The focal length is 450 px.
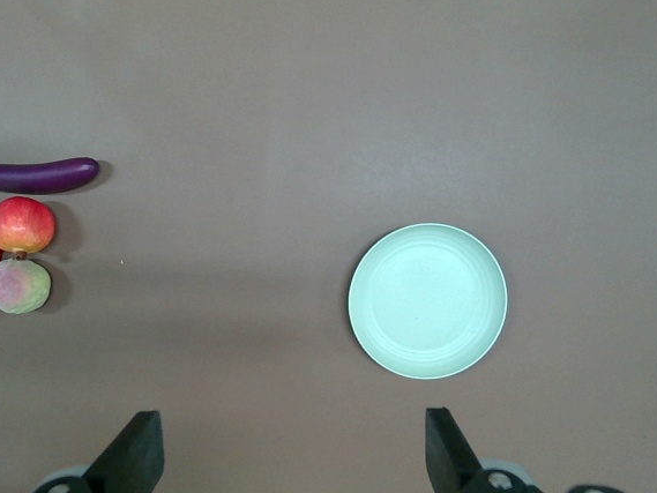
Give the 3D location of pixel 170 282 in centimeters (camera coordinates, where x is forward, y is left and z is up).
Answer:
(65.6, 23.4, -5.3)

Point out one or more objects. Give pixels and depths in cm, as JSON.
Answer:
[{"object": "green plate", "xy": [427, 299], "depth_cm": 64.6}]

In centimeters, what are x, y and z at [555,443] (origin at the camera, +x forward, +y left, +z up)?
(66.9, -34.5, -29.9)

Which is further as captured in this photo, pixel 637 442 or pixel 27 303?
pixel 637 442

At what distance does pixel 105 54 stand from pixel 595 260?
763 mm

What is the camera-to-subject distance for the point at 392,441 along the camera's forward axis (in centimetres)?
67.1

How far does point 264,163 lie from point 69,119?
29.0 cm

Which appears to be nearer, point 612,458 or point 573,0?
point 573,0

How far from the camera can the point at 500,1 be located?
0.622 metres

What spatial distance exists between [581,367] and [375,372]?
306 millimetres

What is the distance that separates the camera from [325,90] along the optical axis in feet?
2.079

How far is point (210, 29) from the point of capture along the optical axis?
2.061 ft

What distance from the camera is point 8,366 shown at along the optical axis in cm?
66.9

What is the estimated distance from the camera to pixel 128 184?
64.6 cm

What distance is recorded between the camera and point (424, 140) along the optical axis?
637mm

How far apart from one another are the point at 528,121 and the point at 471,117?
0.263 feet

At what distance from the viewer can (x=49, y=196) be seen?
0.649 metres
